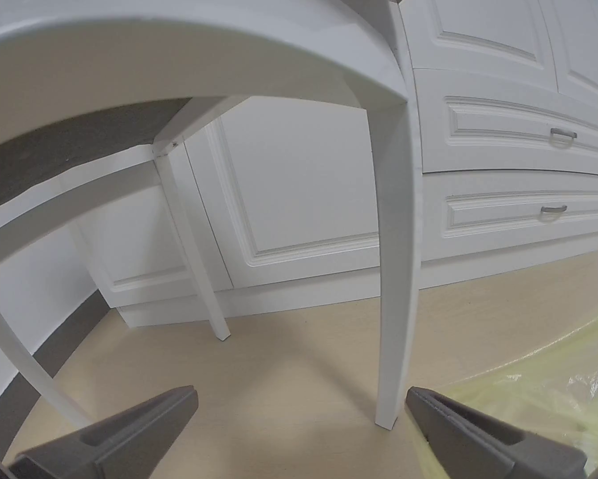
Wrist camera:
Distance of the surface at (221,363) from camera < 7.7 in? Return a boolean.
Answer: False
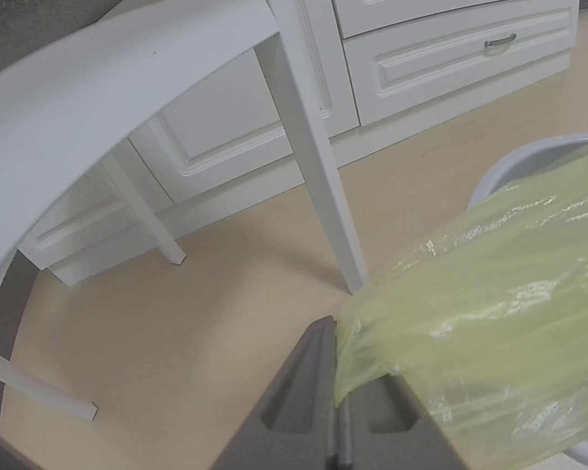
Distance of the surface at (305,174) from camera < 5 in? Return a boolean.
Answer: False
